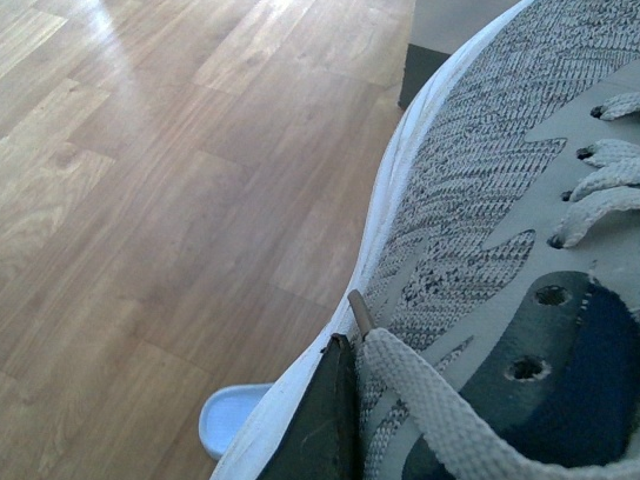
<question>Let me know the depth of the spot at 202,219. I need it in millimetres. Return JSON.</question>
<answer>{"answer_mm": 670}</answer>
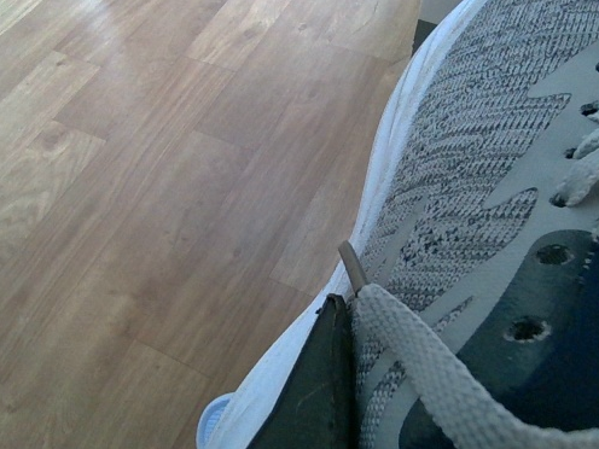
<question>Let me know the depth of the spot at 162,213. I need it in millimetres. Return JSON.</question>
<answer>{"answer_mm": 669}</answer>
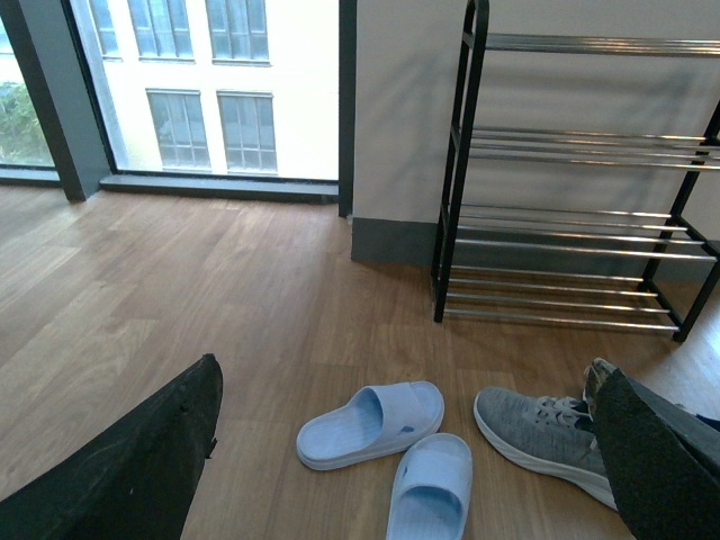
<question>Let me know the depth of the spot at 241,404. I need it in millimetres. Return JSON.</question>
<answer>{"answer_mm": 716}</answer>
